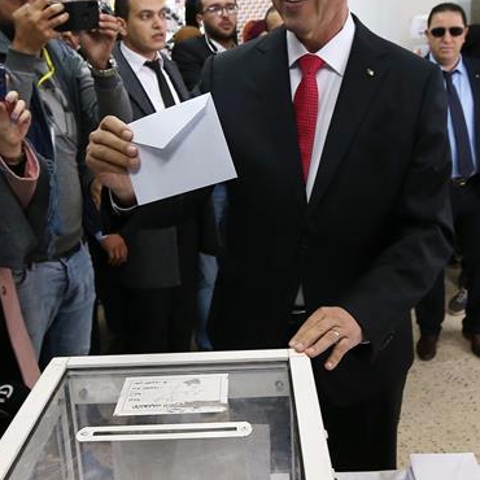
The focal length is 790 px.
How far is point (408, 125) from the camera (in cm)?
128.5
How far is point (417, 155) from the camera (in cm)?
129.3
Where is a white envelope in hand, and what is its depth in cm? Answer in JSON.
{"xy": [180, 151], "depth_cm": 111.8}
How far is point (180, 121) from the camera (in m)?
1.09
